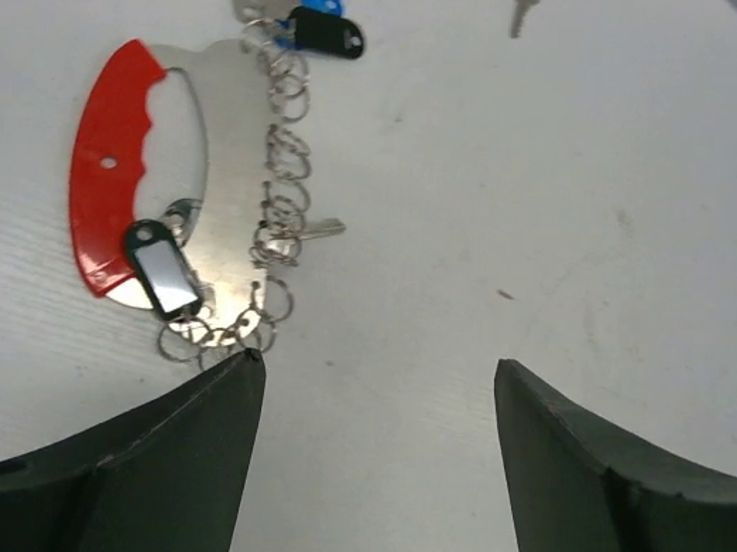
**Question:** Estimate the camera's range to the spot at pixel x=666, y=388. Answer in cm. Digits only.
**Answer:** 40.2

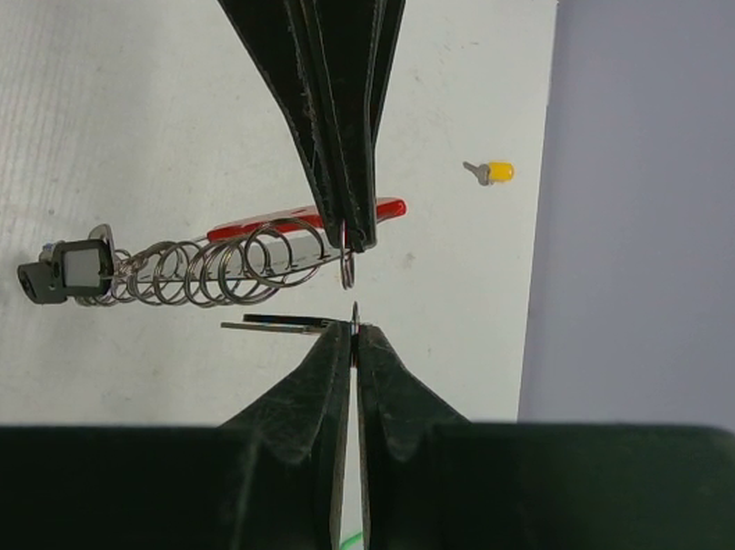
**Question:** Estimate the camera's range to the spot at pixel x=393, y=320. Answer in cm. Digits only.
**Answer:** 54.8

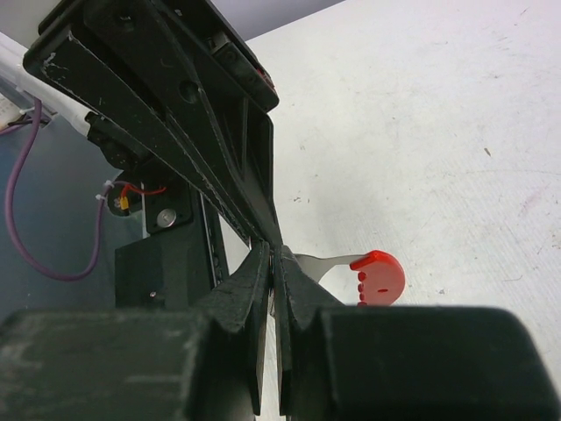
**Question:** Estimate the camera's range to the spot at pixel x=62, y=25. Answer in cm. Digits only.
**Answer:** 12.6

